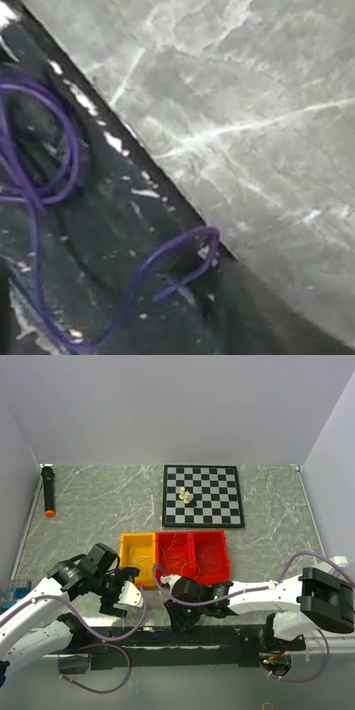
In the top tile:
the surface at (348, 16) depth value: 5.7 inches
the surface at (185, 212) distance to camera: 6.9 inches
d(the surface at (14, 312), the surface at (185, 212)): 2.8 inches
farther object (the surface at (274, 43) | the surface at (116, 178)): the surface at (116, 178)
